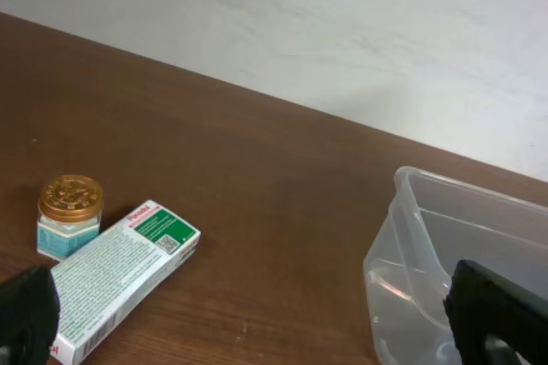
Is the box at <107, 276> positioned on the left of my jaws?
yep
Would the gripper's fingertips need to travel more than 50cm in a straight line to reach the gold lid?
nope
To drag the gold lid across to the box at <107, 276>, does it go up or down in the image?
down
